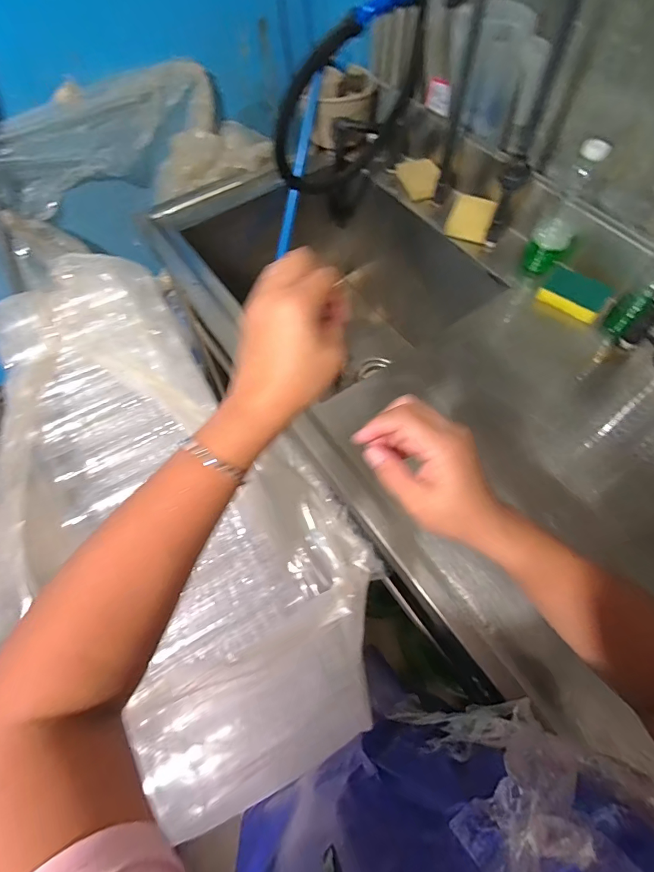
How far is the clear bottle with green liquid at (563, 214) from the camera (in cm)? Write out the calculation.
Edge pixels: (605, 140), (530, 276)
Actual size ≈ 26.0 cm
Size in the image = √((605 - 530)² + (276 - 140)²) = 155 px
Focal length ≈ 420 px
Depth = focal length · actual size / size in the image = 420 · 26.0 / 155 = 70.5 cm
